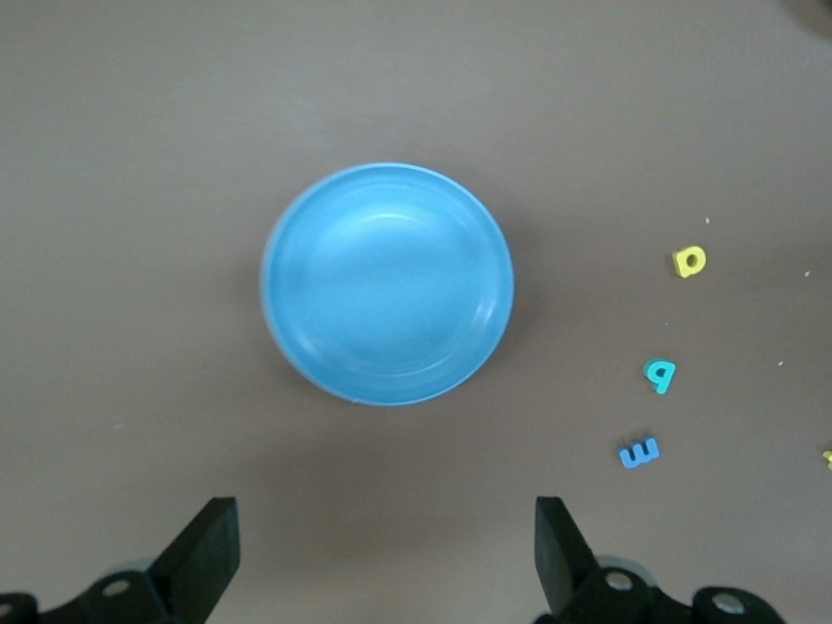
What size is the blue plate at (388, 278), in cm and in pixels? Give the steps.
Physical size ≈ 19.9 cm
Edges: (261, 284), (512, 284)
Apparent size = 512 - 261 = 251 px
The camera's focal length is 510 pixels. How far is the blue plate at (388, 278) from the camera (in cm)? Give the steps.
Distance from the camera = focal length * physical size / apparent size = 510 * 19.9 / 251 = 40.4 cm
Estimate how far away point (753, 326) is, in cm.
46.3
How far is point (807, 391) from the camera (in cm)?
48.6
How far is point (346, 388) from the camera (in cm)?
42.5
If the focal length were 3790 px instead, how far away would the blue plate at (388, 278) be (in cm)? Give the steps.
Distance from the camera = focal length * physical size / apparent size = 3790 * 19.9 / 251 = 300.5 cm
